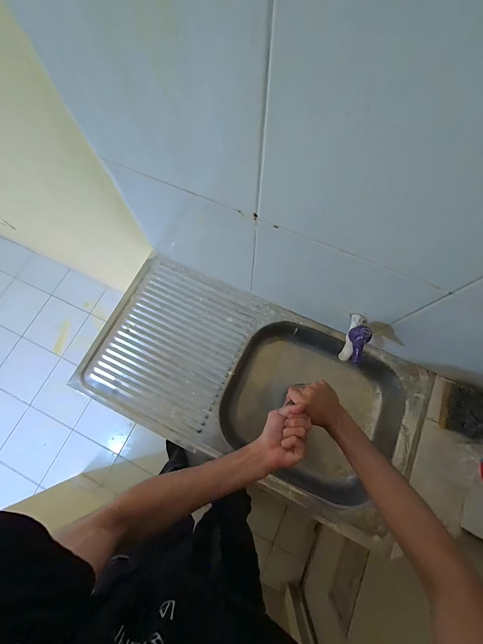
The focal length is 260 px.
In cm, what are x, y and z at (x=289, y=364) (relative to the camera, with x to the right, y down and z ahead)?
(14.1, 12.6, 75.6)

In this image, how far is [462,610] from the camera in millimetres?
289

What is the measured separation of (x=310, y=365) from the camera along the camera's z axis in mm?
754

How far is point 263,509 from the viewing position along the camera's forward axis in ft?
4.217

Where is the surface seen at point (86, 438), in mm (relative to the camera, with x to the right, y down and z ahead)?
(-861, 648, 1429)

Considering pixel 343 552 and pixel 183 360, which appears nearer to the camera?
pixel 183 360

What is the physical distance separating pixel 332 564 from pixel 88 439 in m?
1.314

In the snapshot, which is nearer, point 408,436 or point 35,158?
point 408,436

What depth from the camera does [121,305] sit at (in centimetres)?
68.0

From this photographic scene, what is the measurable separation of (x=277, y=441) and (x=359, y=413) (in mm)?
357

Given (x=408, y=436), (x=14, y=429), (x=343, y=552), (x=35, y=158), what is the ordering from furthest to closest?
(x=14, y=429)
(x=35, y=158)
(x=343, y=552)
(x=408, y=436)

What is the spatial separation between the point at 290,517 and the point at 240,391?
0.958m

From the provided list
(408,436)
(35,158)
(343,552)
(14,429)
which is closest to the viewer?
(408,436)

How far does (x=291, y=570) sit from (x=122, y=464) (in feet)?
3.177

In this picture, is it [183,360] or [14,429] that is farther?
[14,429]

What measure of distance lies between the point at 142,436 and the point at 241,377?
100.9 centimetres

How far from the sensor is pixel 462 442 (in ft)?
1.796

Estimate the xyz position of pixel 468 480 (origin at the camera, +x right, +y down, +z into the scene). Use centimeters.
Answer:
(47.0, 32.7, 53.1)

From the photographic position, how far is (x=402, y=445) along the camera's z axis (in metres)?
0.584

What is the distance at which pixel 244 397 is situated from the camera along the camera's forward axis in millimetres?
724

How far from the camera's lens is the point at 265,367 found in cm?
74.5

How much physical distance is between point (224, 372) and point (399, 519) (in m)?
0.413

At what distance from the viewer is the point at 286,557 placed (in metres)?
1.198
